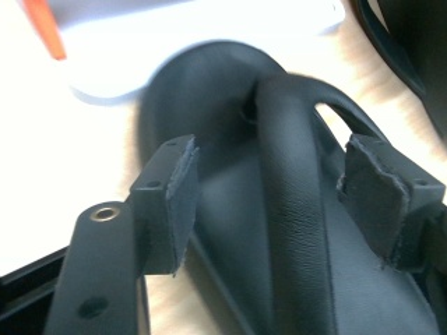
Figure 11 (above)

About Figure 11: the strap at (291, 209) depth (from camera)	5 in
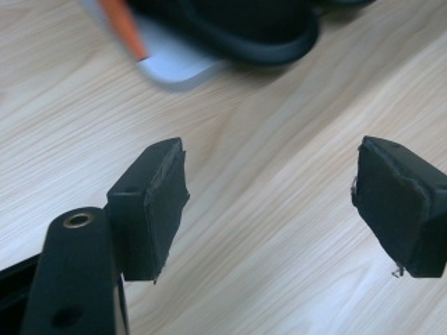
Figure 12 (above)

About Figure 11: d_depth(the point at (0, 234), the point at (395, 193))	3 in
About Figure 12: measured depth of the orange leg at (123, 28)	8 in
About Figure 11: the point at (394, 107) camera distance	10 in
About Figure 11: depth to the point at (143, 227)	3 in
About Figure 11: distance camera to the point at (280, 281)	5 in
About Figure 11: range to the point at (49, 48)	7 in
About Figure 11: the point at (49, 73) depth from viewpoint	7 in
